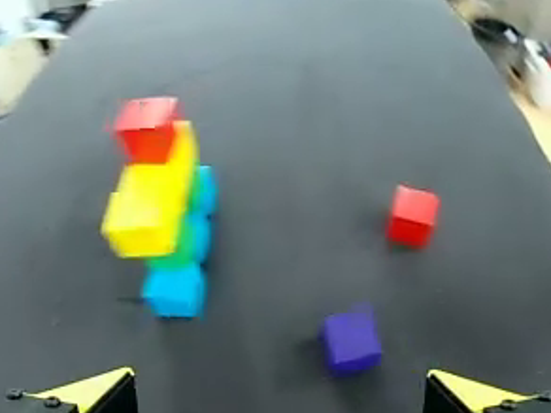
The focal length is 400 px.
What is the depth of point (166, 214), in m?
0.225
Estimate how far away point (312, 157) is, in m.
0.357
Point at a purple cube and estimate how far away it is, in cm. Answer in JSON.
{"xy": [350, 334], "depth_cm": 22.8}
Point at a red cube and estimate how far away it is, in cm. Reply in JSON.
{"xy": [414, 212], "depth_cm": 27.7}
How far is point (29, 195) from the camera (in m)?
0.358
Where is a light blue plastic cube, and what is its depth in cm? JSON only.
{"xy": [174, 293], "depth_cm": 25.0}
